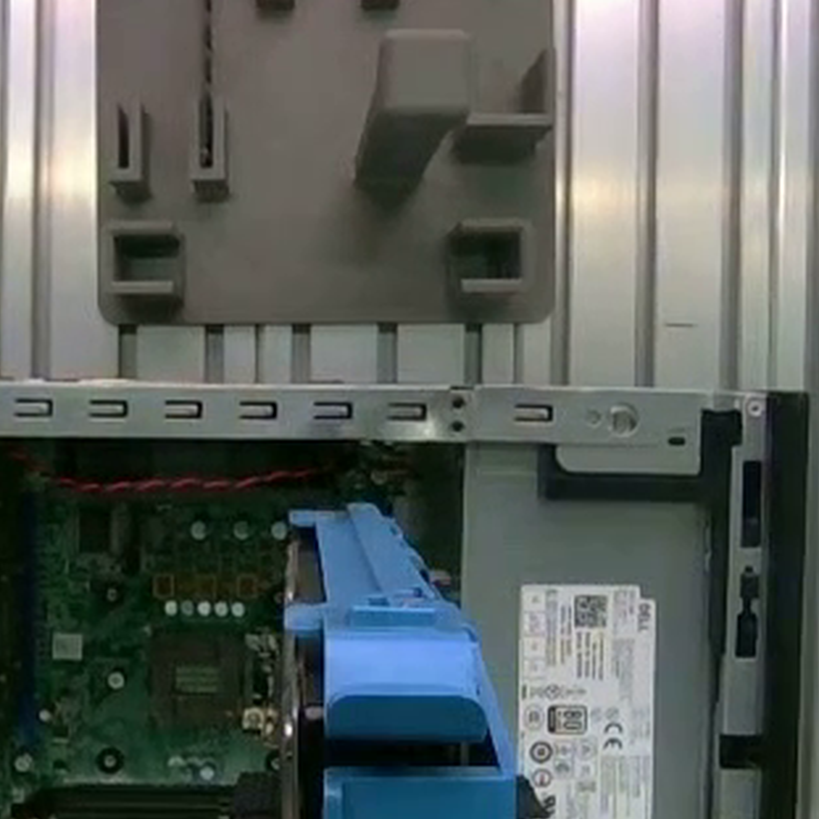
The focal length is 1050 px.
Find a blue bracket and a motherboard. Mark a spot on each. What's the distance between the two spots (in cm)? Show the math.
Blue bracket: pixel (422, 801), depth ≈ 11.2 cm
Motherboard: pixel (64, 612), depth ≈ 46.6 cm
Offset across the image ≈ 12.9 cm
Depth offset = 46.6 - 11.2 = 35.4 cm
Straight-line distance = √(offset across the image² + depth offset²) = √(12.9² + 35.4²) = 37.7 cm
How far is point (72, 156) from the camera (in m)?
0.481
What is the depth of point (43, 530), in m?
0.465
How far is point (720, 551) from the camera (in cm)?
32.0
